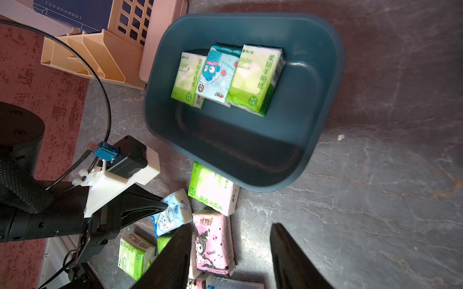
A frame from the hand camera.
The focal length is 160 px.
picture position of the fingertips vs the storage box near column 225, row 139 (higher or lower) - lower
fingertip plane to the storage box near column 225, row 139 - 16.1 centimeters
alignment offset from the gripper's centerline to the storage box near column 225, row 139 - left: 0.6 centimeters, down: 2.1 centimeters
